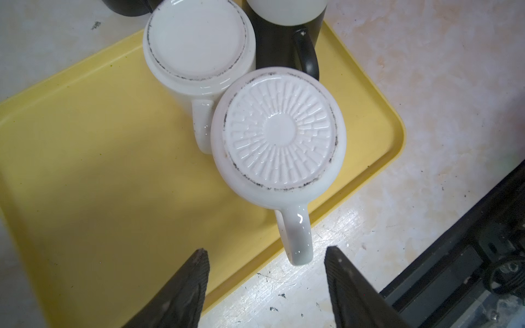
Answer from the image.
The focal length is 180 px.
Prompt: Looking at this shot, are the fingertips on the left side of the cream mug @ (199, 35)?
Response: No

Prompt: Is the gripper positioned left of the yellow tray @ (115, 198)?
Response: No

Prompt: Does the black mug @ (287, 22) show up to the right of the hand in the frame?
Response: Yes

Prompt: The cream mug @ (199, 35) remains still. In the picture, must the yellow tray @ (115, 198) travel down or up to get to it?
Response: up

